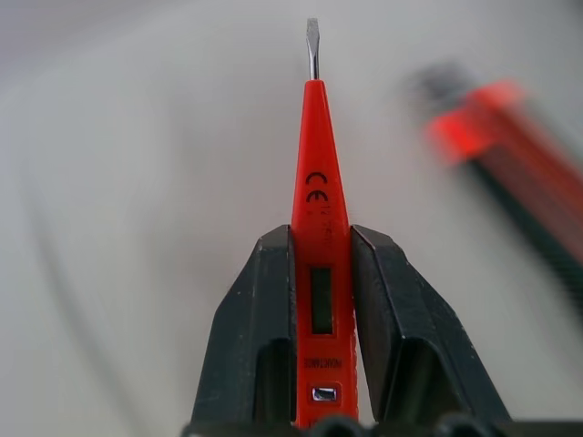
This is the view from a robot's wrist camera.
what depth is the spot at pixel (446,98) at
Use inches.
5.8 inches.
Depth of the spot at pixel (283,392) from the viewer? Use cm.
6.3 centimetres.
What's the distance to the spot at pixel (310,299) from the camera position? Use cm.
8.8 centimetres.
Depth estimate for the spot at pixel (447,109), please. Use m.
0.143 metres.
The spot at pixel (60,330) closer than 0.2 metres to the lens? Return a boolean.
True
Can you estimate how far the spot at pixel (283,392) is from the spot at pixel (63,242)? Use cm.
12.5 centimetres.
